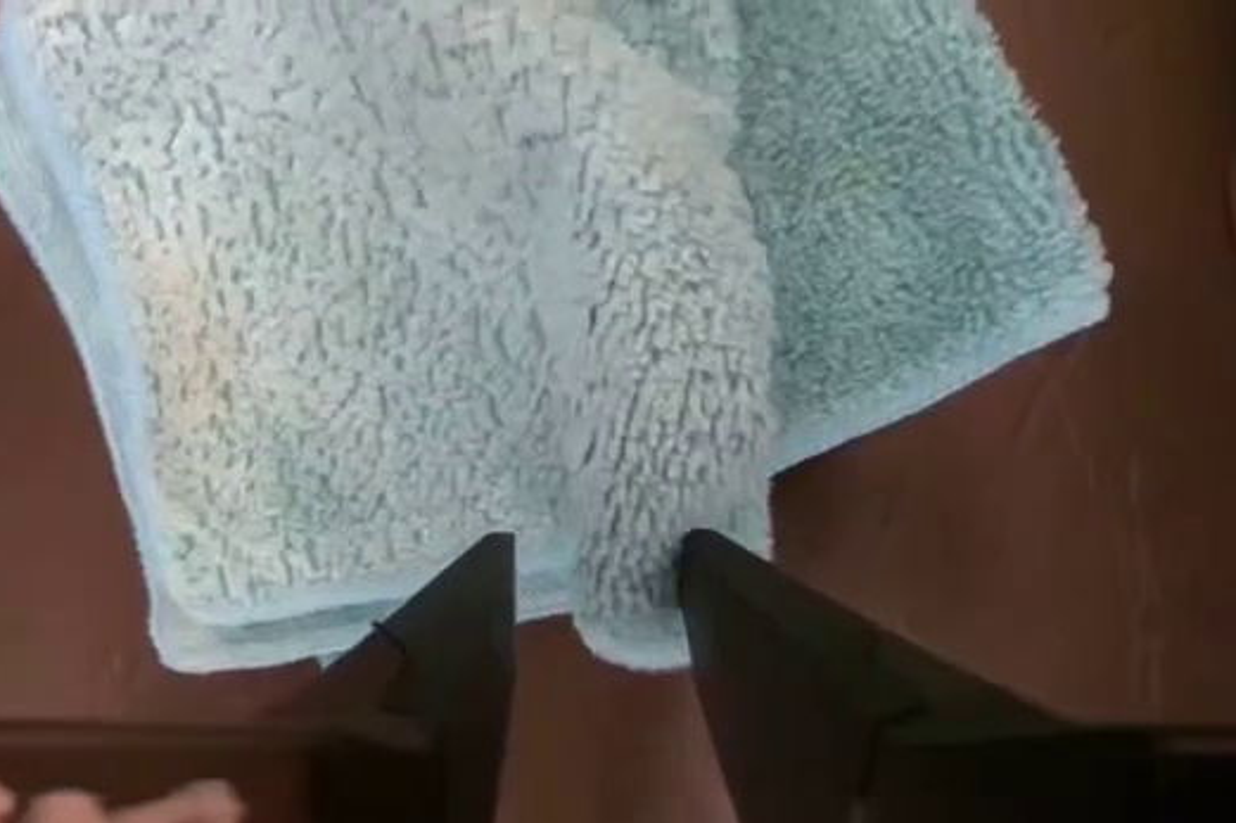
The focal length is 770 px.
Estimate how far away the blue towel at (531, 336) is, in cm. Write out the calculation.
Real span: about 18.1 cm
Opposite edges: (74, 336), (1061, 336)
Apparent span = 1061 - 74 = 987 px
Distance from the camera = focal length * real span / apparent span = 770 * 18.1 / 987 = 14.1 cm
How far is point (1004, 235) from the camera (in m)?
0.12
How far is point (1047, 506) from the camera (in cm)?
14.1
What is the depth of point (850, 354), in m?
0.14
